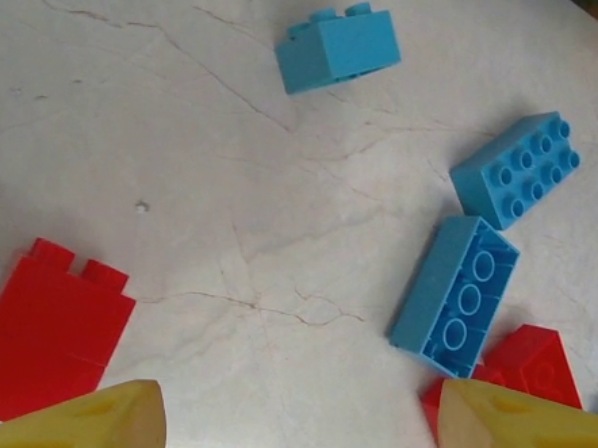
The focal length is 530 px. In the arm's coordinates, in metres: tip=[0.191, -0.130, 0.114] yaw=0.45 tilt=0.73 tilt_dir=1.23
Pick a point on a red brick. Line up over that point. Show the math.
Red brick: at (41, 329)
Going straight down, the gripper lands at: (140, 324)
Offset right in the image ≈ -0.034 m
Offset up in the image ≈ 0.006 m
Image right, in the arm's axes = (cos(yaw), sin(yaw)) = (cos(0.45), sin(0.45)) = (0.900, 0.435)
Image up, in the arm's axes = (-sin(yaw), cos(yaw)) = (-0.435, 0.900)
Move = offset right · image right + offset up · image up = -0.034 · (0.900, 0.435) + 0.006 · (-0.435, 0.900) = (-0.033, -0.009) m
Target = tip + move = (0.191, -0.130) + (-0.033, -0.009) = (0.158, -0.139) m
Distance to move = √((-0.033)² + (-0.009)²) = 0.034 m
Lined up before moving (within 0.02 m)? 0.034 ≥ 0.02, so no
